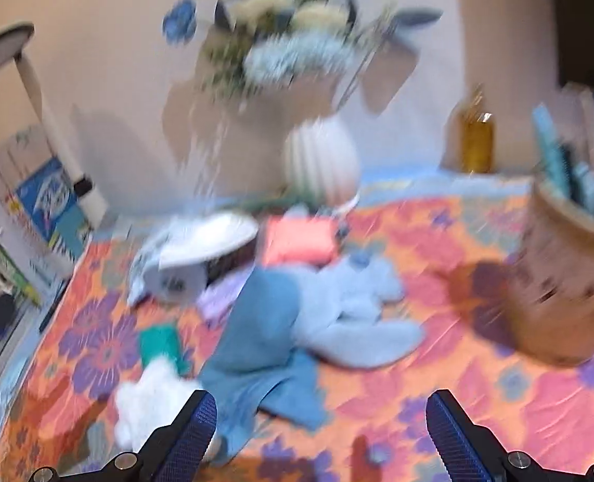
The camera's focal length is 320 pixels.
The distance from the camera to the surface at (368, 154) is 18 inches.
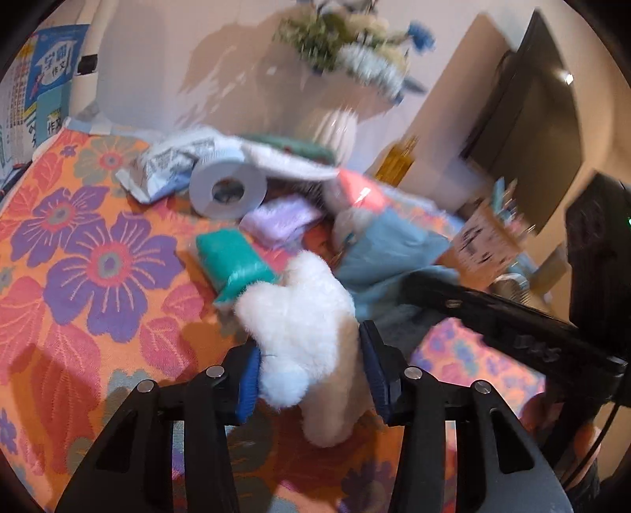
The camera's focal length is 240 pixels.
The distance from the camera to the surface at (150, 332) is 5 inches.
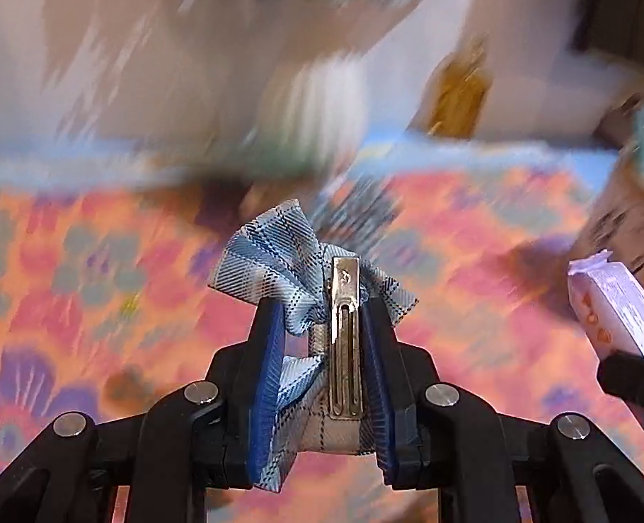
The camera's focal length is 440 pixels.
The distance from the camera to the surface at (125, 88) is 14 inches.
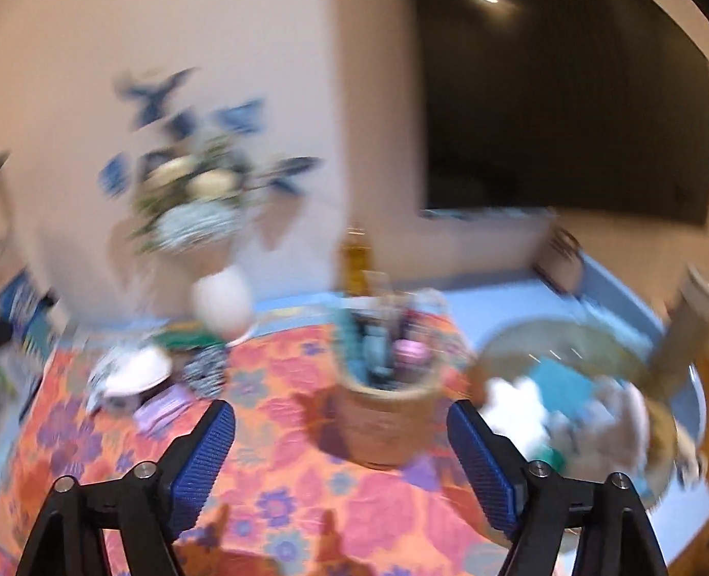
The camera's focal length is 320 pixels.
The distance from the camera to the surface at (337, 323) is 10 inches.
